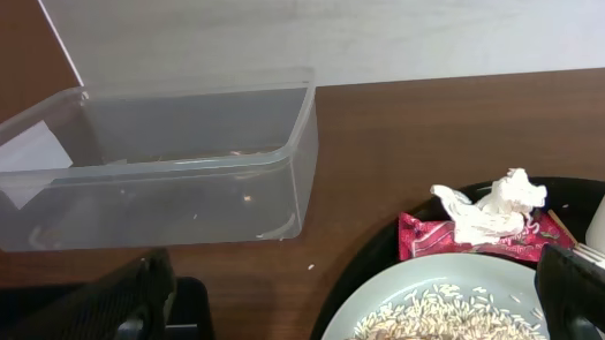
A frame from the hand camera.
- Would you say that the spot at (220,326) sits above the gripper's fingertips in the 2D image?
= no
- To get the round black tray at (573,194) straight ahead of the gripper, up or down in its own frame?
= down
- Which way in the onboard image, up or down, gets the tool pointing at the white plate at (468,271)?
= down
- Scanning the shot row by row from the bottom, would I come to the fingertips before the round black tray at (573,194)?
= yes
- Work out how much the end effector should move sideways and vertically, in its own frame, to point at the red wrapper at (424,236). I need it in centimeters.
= right by 5.4, down by 13.5
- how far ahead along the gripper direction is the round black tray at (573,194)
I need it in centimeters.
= 20.3
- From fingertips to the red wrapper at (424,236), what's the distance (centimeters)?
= 21.9
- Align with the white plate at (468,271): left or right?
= right
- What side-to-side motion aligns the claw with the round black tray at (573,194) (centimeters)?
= right by 19.2
